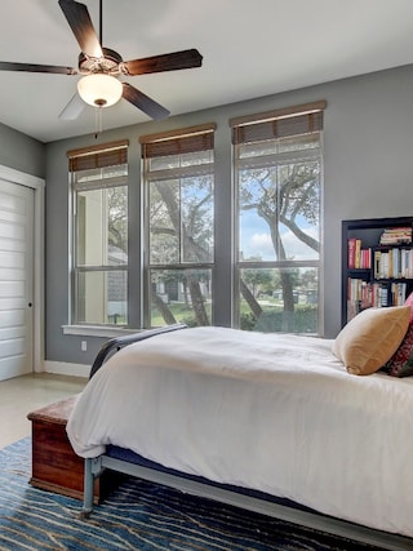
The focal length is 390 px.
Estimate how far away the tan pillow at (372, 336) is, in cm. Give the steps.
Opposite edges: (407, 306), (347, 370)
True size ≈ 36.1 cm
Size in pixels = √((407 - 347)² + (370 - 306)²) = 88 px
Distance from the camera = focal length × true size / size in pixels = 390 × 36.1 / 88 = 160.0 cm
